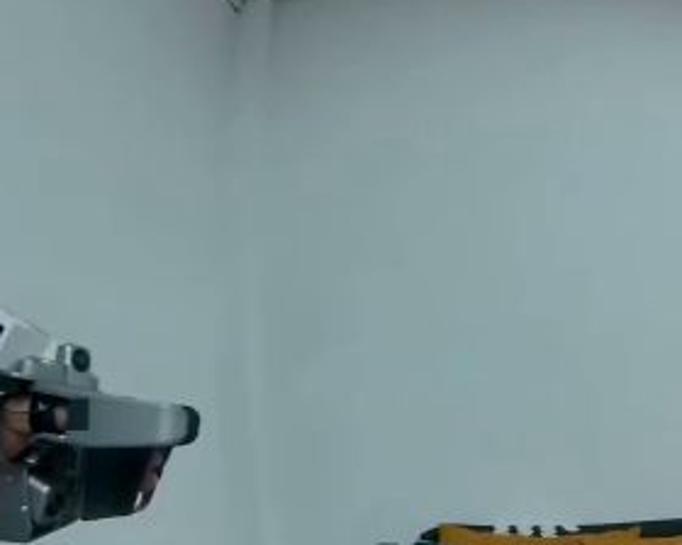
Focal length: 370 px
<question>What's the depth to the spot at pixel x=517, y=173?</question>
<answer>103.4 centimeters</answer>
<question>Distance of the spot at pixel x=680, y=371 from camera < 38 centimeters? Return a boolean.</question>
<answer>False</answer>
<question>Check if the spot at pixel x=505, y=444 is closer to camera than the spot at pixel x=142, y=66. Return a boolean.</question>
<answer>True</answer>
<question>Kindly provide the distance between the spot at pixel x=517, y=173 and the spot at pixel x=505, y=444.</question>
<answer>80.3 centimeters</answer>
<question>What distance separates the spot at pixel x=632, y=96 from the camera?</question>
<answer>95.9 centimeters</answer>
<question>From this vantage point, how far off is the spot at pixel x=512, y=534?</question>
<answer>78.9 centimeters</answer>
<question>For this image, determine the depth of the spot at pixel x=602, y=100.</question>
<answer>99.1 centimeters</answer>
